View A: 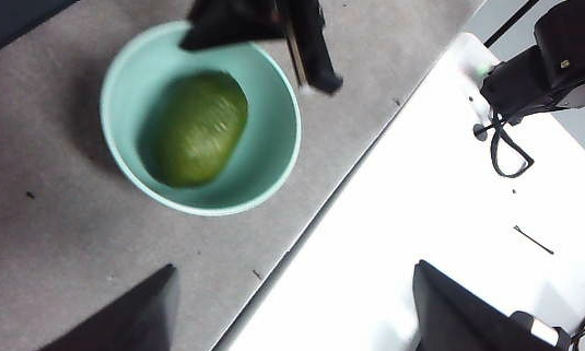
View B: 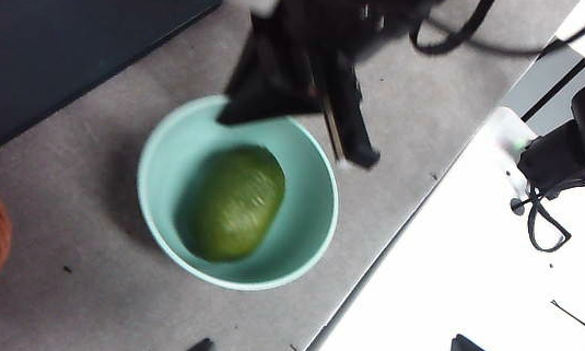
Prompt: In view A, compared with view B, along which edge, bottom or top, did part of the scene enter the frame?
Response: bottom

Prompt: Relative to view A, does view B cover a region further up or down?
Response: up

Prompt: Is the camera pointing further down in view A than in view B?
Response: yes

